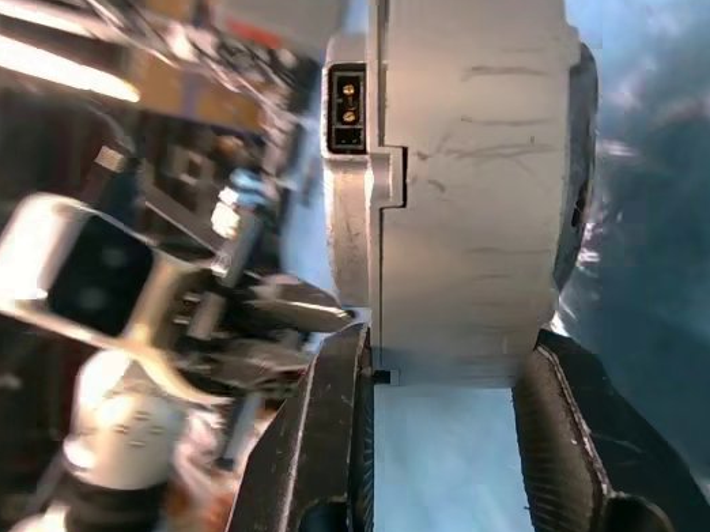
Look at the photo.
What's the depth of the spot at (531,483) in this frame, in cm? Somewhere near 7.8 centimetres.
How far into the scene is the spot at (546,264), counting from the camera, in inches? 2.9 inches.
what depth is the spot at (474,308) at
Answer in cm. 7.8 centimetres or so.
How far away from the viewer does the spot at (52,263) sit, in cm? About 19.0 centimetres.
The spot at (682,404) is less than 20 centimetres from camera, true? Yes.
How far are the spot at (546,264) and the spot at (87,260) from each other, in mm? Best guess: 177 millimetres.
